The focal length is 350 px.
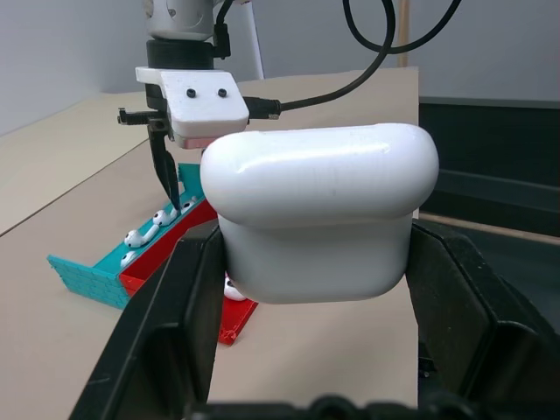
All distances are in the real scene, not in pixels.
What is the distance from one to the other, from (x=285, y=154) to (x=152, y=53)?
217mm

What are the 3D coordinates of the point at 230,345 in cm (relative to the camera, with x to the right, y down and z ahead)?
(-2.7, 7.2, 18.6)

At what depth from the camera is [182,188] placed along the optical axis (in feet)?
1.126

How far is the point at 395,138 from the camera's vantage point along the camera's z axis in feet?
0.236

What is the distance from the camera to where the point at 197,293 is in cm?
6.8

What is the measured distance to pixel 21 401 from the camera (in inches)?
6.83

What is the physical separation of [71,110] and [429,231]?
862 millimetres

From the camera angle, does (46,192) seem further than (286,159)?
Yes

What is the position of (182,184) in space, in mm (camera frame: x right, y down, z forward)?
(-97, -28, 344)

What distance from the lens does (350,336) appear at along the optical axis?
178 mm

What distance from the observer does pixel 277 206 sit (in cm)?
7.3

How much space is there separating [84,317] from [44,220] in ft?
0.569

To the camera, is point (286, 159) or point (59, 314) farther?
point (59, 314)

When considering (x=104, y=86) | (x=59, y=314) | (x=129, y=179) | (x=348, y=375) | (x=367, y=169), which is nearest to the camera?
(x=367, y=169)

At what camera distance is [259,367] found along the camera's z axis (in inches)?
6.75

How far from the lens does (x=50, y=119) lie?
0.709 meters

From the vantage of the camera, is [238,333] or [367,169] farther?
[238,333]

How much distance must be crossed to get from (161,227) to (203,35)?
0.156 meters

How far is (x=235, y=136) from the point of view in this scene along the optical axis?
0.248 feet

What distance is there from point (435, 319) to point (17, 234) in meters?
0.377

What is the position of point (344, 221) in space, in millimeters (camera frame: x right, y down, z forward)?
(14, 2, 77)

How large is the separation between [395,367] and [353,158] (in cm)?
12.8

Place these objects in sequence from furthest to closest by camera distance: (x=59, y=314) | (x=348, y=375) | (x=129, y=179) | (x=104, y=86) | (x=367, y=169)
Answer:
(x=104, y=86) > (x=129, y=179) > (x=59, y=314) > (x=348, y=375) > (x=367, y=169)
